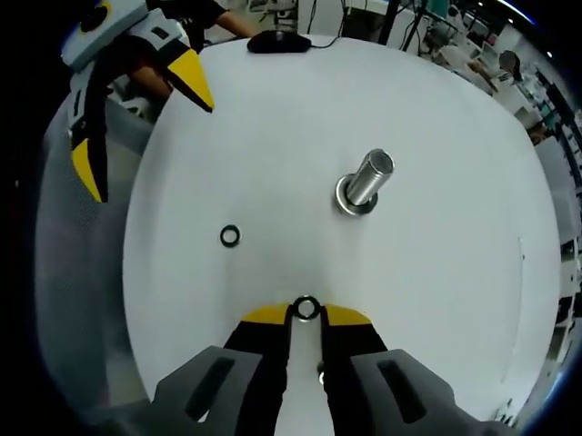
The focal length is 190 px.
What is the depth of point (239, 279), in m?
0.15
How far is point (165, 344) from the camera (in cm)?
12.6
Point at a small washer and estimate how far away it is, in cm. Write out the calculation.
Pixel: (231, 227)
Edges: (230, 224), (230, 247)
Size in pixels = 247 - 224 = 23 px
True size: about 1.9 cm
Distance from the camera = focal length * true size / size in pixels = 190 * 1.9 / 23 = 15.7 cm
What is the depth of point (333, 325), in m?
0.08
